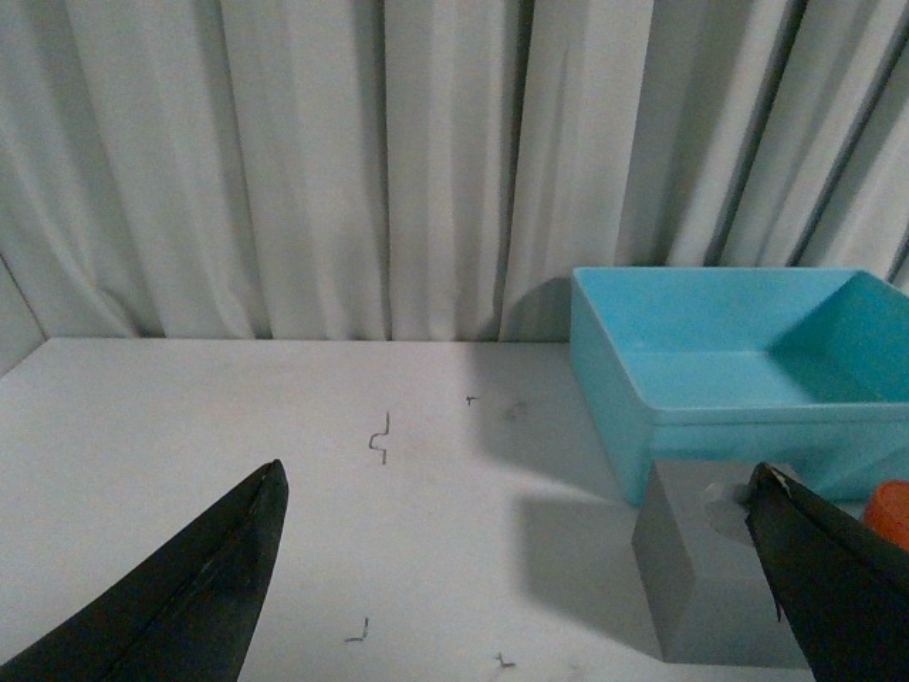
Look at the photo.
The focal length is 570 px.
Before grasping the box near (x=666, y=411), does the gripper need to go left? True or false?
False

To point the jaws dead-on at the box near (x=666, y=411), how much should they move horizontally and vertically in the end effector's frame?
Move 13.3 cm right and 15.3 cm down.

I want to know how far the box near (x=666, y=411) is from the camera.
Close to 37.5 cm.

